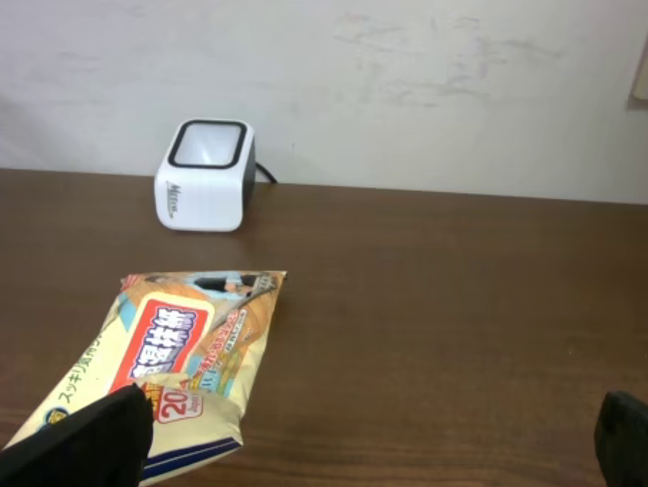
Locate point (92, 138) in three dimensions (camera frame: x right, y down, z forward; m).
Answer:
(-0.299, -0.137, 0.634)

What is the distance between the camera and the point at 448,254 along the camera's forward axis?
1.555ft

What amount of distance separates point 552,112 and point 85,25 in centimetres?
56.7

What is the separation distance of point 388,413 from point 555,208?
0.41 metres

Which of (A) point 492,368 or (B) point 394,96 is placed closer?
(A) point 492,368

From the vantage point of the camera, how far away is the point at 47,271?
445 millimetres

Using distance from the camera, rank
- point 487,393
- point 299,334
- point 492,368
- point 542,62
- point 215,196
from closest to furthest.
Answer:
1. point 487,393
2. point 492,368
3. point 299,334
4. point 215,196
5. point 542,62

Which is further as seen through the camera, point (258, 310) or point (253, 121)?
point (253, 121)

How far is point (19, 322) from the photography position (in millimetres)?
381

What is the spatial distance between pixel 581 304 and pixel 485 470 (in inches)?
8.31

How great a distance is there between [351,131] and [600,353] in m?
0.38

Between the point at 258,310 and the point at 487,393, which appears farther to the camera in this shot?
the point at 258,310

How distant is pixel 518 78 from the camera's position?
53.6 centimetres

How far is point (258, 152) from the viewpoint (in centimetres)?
62.0

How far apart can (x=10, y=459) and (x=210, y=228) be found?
0.45 meters

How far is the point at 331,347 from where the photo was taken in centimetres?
35.4

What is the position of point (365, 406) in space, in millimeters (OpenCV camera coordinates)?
(28, 107, 306)

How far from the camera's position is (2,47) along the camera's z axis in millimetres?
588

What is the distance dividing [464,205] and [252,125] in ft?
0.94

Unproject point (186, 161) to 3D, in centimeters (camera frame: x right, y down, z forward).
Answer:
(-14.5, -8.8, 51.3)

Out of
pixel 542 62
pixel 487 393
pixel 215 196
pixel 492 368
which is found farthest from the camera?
pixel 542 62

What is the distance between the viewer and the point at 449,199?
59.4 cm

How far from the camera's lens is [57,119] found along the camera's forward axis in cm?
62.5
